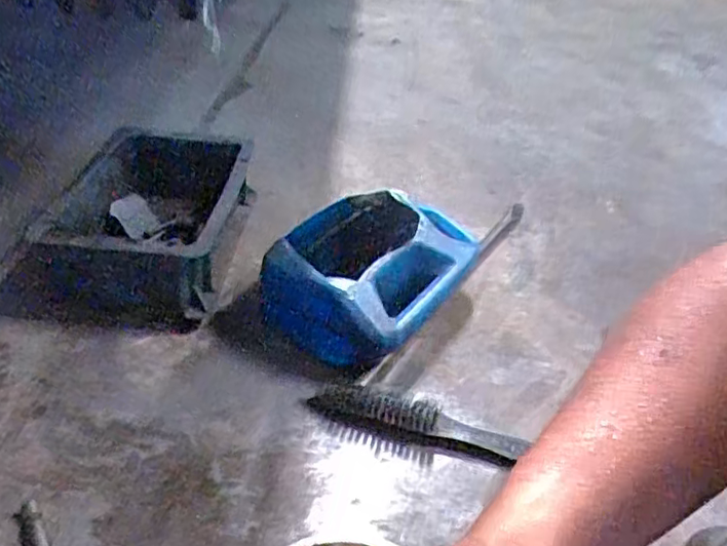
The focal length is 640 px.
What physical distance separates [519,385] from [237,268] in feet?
1.37

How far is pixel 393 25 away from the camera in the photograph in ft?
6.93

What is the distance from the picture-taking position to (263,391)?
0.75 m

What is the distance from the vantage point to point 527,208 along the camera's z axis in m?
1.11

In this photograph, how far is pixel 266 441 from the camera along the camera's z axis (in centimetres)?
70.2

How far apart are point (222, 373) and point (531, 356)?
0.39 metres

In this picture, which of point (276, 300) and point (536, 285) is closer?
point (276, 300)

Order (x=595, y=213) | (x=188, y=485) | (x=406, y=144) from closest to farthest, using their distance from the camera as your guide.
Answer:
(x=188, y=485) → (x=595, y=213) → (x=406, y=144)

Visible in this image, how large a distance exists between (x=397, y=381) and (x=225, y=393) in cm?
20.5

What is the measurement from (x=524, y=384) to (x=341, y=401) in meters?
0.23

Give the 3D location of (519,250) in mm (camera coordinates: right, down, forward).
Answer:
(249, -35, 1029)

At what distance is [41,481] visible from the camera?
24.74 inches

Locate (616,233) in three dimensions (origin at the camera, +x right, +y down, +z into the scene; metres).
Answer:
(0.431, -0.067, 1.095)

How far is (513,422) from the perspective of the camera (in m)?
0.74

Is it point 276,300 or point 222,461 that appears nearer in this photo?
point 222,461

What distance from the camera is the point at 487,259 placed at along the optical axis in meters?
1.00

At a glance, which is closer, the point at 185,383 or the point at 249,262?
the point at 185,383

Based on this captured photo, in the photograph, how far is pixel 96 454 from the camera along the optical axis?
674 millimetres

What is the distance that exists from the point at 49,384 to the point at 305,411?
30.1 cm

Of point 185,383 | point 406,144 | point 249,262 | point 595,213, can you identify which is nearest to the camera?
point 185,383

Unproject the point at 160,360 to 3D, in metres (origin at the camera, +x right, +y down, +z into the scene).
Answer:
(-0.248, 0.107, 0.786)

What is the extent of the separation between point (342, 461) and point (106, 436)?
257 mm

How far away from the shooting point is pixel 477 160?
1.25 m
